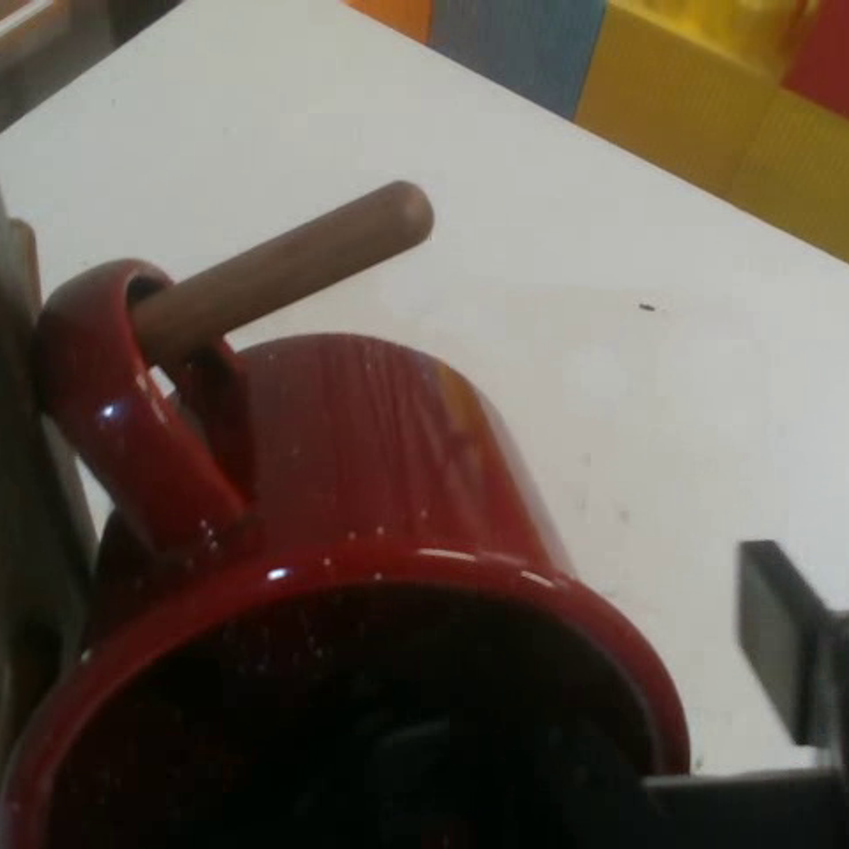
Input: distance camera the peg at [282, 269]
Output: 5.9 in
